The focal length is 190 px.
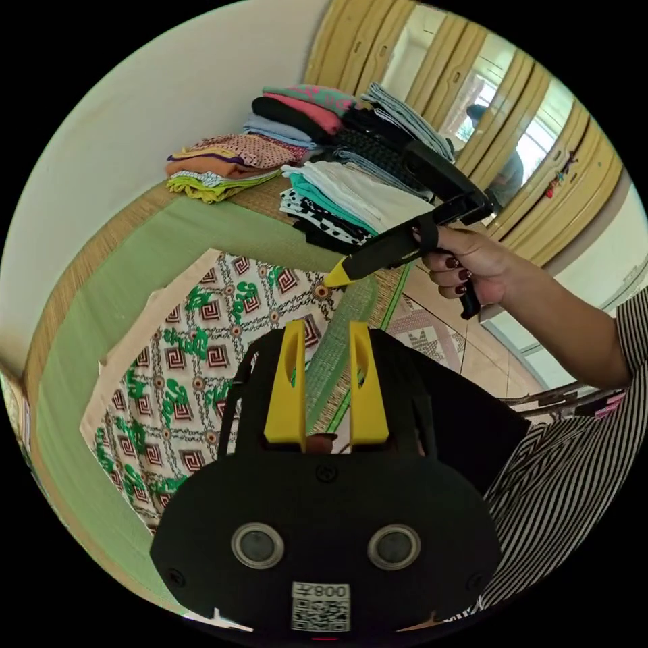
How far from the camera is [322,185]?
0.281 meters

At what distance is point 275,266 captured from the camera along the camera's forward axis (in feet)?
1.024

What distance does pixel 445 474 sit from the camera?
0.042 meters

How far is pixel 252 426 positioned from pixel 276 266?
29.3 cm

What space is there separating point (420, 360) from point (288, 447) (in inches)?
11.00

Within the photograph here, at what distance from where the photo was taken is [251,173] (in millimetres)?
366

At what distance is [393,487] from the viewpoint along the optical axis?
0.137 feet

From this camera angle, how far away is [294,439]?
6.1 cm

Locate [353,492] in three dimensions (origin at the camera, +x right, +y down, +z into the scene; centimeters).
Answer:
(0.8, 4.6, 4.2)

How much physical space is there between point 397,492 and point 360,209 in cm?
35.4

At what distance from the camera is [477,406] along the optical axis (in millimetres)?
217

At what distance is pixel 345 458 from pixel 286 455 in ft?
0.060

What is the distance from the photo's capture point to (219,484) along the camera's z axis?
4.1 centimetres

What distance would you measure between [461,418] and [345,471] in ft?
0.850

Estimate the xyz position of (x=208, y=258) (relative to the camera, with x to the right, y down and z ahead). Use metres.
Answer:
(-0.215, -0.131, 0.294)

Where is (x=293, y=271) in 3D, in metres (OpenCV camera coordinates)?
(-0.055, -0.099, 0.312)

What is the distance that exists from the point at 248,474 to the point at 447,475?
0.063 m

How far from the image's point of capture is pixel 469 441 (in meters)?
0.188
